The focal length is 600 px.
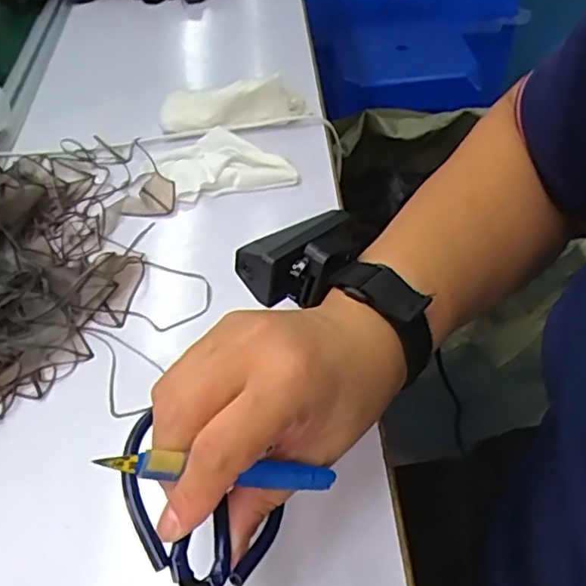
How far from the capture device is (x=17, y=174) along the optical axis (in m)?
0.52

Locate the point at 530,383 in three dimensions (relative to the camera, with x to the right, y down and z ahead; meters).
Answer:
(0.280, 0.106, 0.714)

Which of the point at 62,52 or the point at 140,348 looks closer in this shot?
the point at 140,348

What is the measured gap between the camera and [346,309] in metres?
0.30

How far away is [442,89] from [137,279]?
1035mm

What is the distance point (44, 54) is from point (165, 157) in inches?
13.19

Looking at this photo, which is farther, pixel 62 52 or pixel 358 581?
pixel 62 52

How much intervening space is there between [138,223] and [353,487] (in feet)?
0.90

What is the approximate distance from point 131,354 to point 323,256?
16.2 centimetres

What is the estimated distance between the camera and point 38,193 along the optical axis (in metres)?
0.49

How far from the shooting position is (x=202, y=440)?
223mm

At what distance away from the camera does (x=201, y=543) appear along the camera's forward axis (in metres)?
0.24

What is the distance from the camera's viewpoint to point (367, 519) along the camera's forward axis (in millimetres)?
323

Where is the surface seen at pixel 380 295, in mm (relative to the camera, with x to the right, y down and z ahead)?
(44, 1, 303)

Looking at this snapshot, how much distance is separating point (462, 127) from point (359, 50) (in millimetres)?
382

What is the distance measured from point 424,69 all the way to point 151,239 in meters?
0.94

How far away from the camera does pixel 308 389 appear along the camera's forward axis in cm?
23.9

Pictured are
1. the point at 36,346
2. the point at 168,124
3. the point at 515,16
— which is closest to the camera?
the point at 36,346

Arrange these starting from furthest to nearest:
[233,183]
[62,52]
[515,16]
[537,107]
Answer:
[515,16] > [62,52] > [233,183] > [537,107]

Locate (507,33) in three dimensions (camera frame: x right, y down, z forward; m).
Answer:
(0.520, -0.628, 1.465)

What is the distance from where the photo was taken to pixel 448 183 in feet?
1.22

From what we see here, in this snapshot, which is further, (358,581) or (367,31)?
(367,31)

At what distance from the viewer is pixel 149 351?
0.41m
